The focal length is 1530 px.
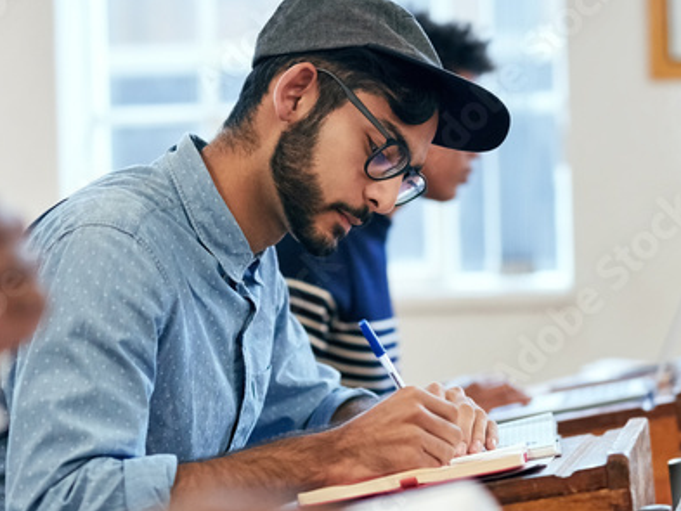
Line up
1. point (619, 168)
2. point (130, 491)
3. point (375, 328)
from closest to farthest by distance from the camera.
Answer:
point (130, 491) → point (375, 328) → point (619, 168)

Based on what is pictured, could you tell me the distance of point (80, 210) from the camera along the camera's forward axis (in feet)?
5.90

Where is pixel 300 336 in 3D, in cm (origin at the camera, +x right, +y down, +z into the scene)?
(-6, 12, 224)

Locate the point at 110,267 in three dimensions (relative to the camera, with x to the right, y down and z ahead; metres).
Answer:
(-0.25, 0.01, 1.70)

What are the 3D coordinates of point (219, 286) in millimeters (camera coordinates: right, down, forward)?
(-148, 39, 1875)

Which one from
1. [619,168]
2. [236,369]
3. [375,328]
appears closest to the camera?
[236,369]

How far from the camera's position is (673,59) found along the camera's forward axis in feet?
16.7

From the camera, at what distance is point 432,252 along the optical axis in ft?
17.7

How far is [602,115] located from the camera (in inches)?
202

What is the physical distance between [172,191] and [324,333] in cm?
99

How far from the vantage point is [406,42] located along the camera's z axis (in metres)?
1.98

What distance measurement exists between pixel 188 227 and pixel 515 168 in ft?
11.8

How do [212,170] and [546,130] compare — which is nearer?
[212,170]

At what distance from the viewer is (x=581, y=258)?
5146mm

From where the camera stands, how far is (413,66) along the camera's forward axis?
6.45ft

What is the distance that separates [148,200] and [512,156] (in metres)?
3.63

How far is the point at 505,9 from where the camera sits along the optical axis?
211 inches

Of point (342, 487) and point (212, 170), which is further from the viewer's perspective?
point (212, 170)

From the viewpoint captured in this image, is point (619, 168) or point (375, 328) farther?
point (619, 168)

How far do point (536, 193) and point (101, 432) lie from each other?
3911 millimetres

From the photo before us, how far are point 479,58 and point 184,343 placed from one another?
157cm

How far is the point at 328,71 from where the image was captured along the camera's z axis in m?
1.99

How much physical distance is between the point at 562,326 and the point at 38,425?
3.78 meters
